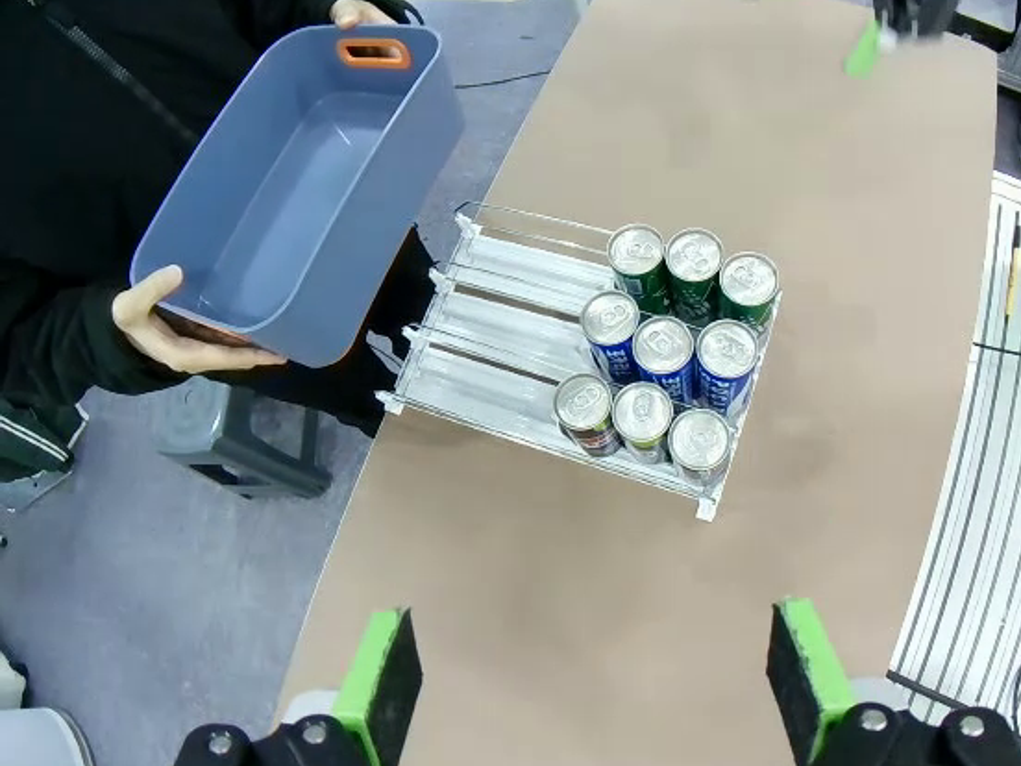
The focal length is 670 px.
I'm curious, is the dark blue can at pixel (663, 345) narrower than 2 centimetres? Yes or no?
no
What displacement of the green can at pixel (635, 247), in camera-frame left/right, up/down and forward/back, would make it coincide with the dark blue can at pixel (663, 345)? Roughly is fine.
right by 2 centimetres, down by 9 centimetres, back by 3 centimetres
